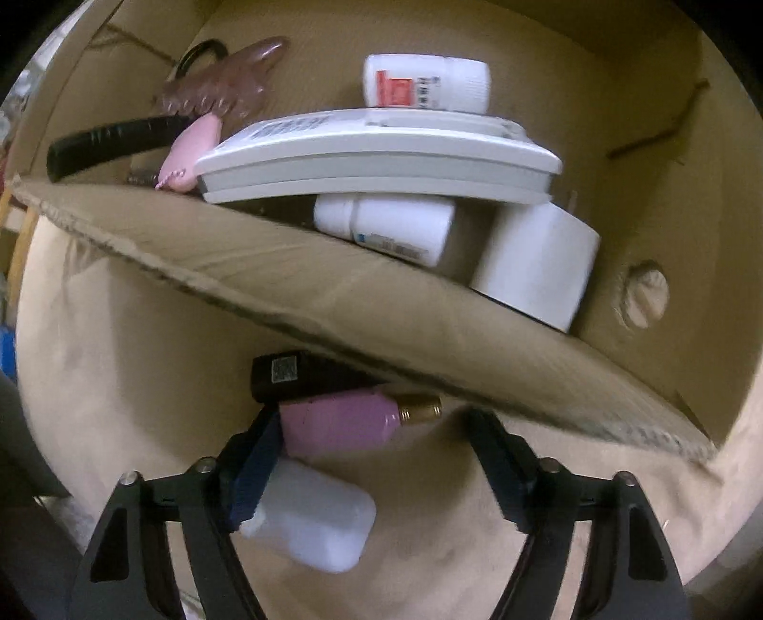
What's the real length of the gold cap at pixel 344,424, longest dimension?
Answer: approximately 6.0 centimetres
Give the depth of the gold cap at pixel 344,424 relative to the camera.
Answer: approximately 10.0 centimetres
